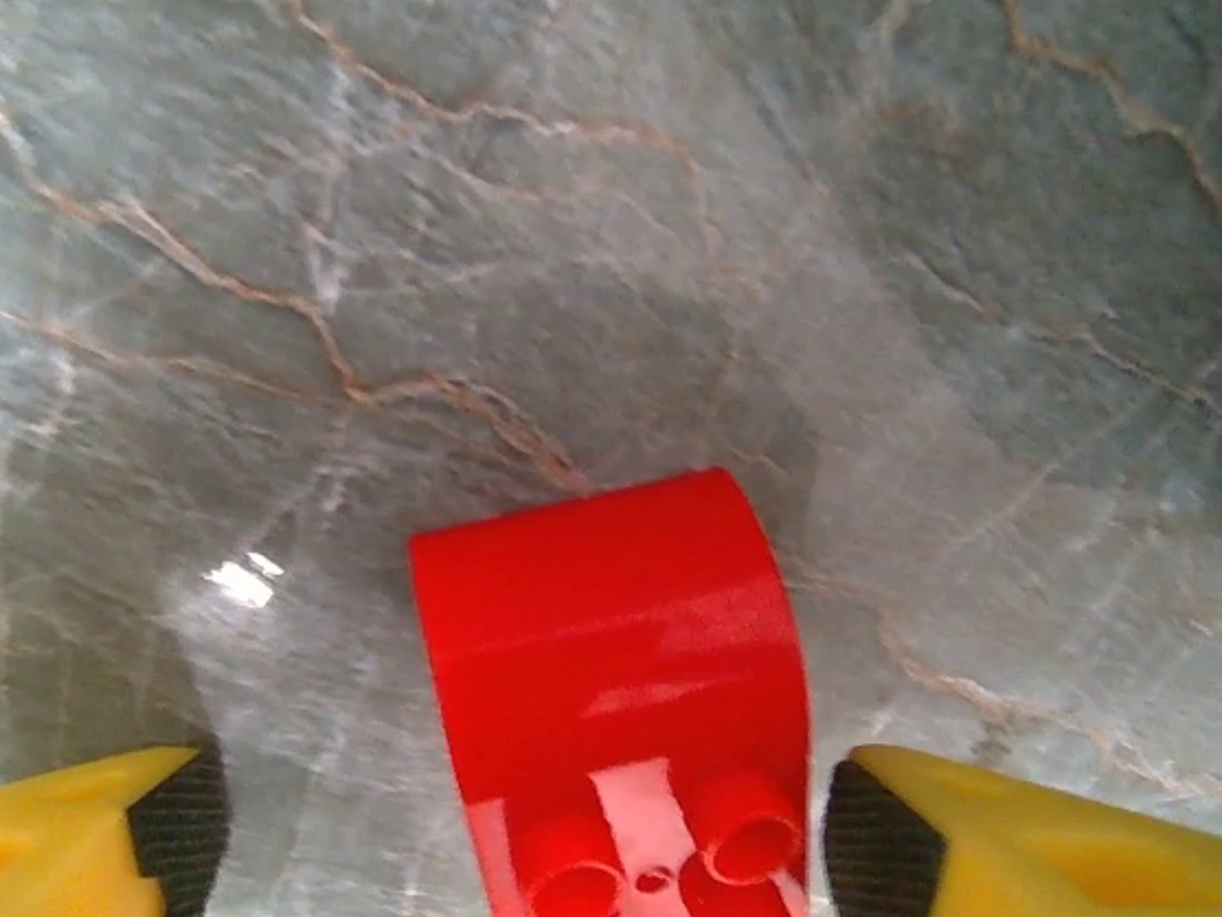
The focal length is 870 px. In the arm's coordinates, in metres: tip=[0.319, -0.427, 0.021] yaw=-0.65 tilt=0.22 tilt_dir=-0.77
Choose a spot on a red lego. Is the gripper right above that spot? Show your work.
Red lego: pixel (619, 729)
Where the gripper would land: (520, 786)
Gap right in the image ~ 0.006 m
Gap up in the image ~ 0.021 m
Image right, in the arm's axes = (cos(yaw), sin(yaw)) = (cos(-0.65), sin(-0.65)) = (0.796, -0.605)
Image up, in the arm's axes = (-sin(yaw), cos(yaw)) = (0.605, 0.796)
Move = gap right * image right + gap up * image up = 0.006 * (0.796, -0.605) + 0.021 * (0.605, 0.796) = (0.017, 0.013) m
Target = tip + move = (0.319, -0.427) + (0.017, 0.013) = (0.336, -0.414) m
Length of the move = sqrt(0.017**2 + 0.013**2) = 0.021 m
Lined up (within 0.02 m)? 0.021 >= 0.02, so no
